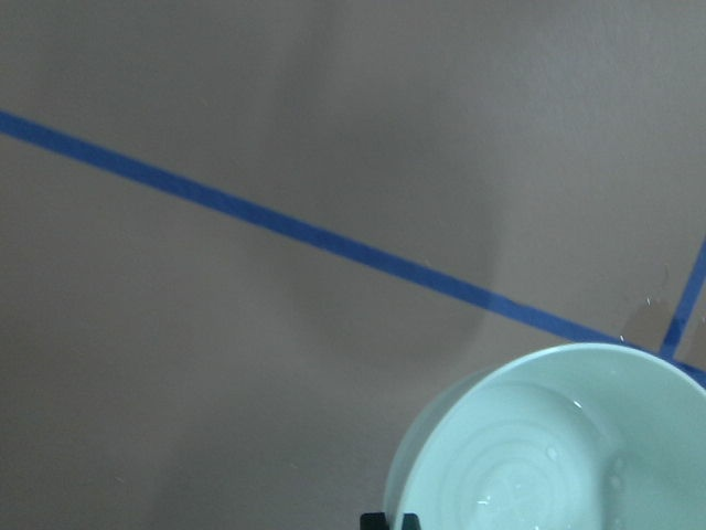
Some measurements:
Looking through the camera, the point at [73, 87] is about 24 centimetres away.
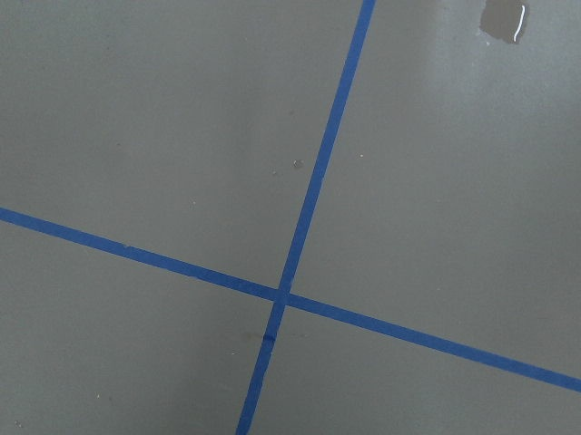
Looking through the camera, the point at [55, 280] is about 34 centimetres away.
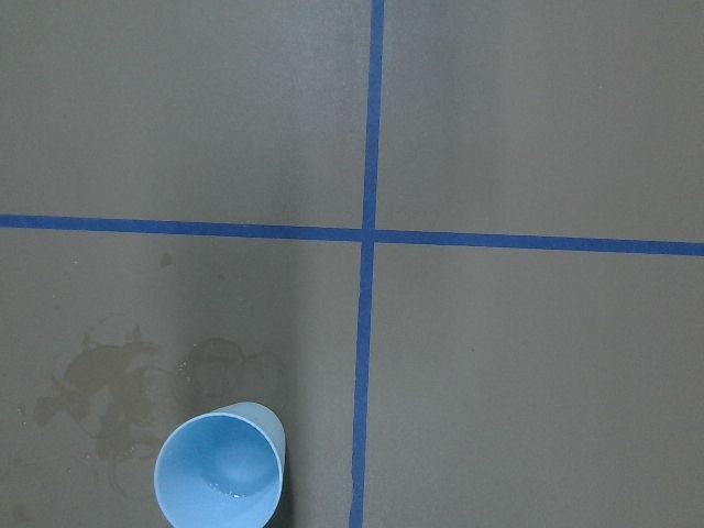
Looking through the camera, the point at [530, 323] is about 39 centimetres away.
